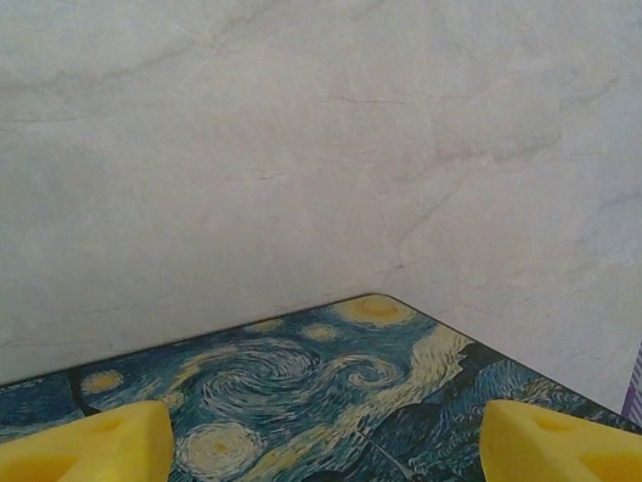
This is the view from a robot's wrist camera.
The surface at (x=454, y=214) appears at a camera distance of 35.8 centimetres.
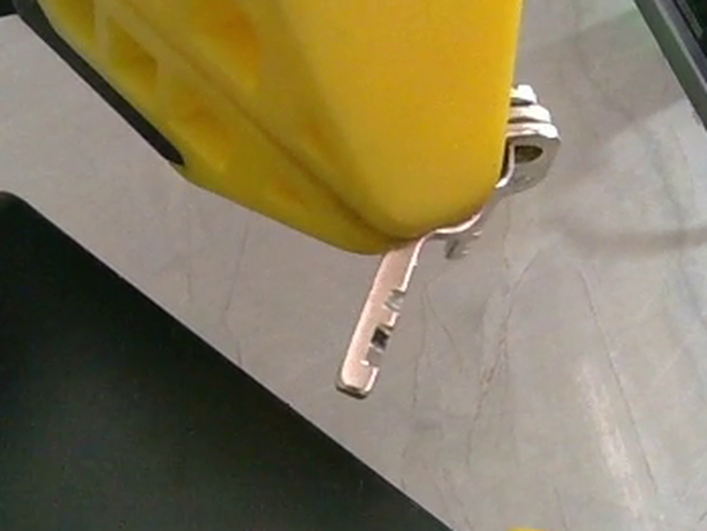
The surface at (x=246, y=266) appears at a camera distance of 34.5 centimetres.
